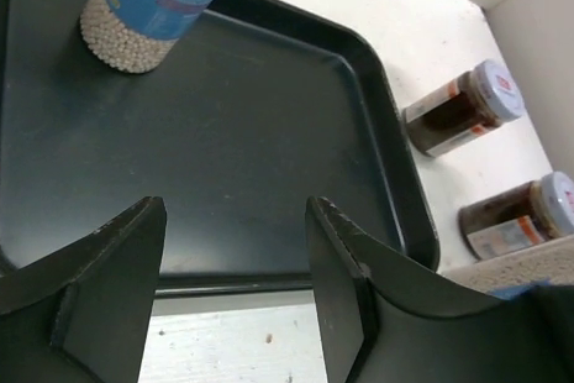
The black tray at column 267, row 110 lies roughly twenty-three centimetres from the fingertips.
